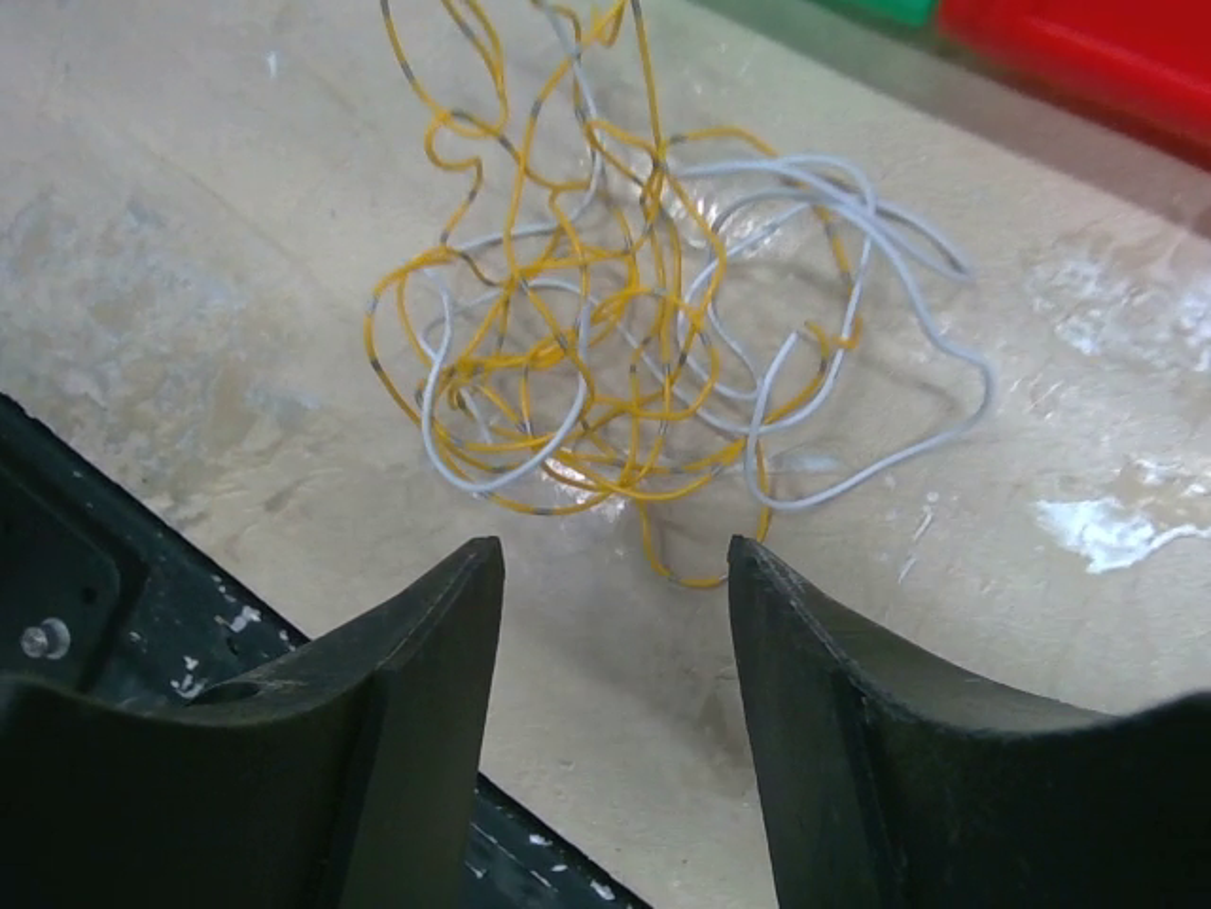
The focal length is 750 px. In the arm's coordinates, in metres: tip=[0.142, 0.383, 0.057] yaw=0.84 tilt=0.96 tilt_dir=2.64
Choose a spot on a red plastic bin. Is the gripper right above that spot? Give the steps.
Red plastic bin: at (1138, 55)
Going straight down, the gripper lands at: (668, 543)
Offset right in the image ≈ 0.096 m
Offset up in the image ≈ 0.089 m
Image right, in the arm's axes = (cos(yaw), sin(yaw)) = (cos(0.84), sin(0.84)) = (0.667, 0.745)
Image up, in the arm's axes = (-sin(yaw), cos(yaw)) = (-0.745, 0.667)
Move = offset right × image right + offset up × image up = 0.096 × (0.667, 0.745) + 0.089 × (-0.745, 0.667) = (-0.002, 0.131) m
New position = tip + move = (0.142, 0.383) + (-0.002, 0.131) = (0.140, 0.514) m
Length of the move = √((-0.002)² + 0.131²) = 0.131 m
Lined up (within 0.02 m)? 0.131 ≥ 0.02, so no
